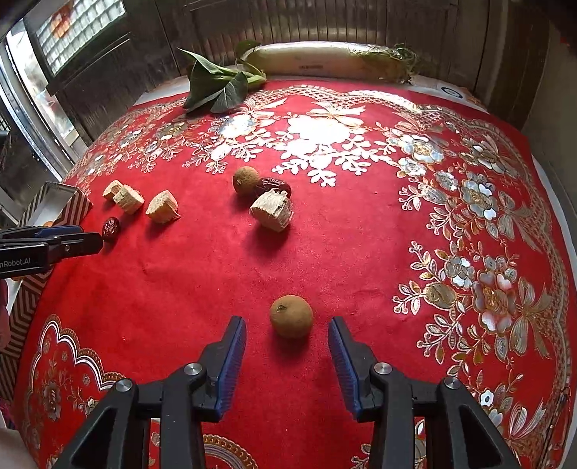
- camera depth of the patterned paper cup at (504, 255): patterned paper cup not visible
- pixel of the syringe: syringe not visible
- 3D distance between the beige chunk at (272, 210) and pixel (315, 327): 0.08 m
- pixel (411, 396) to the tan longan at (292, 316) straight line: 0.08 m
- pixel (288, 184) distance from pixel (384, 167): 0.09 m
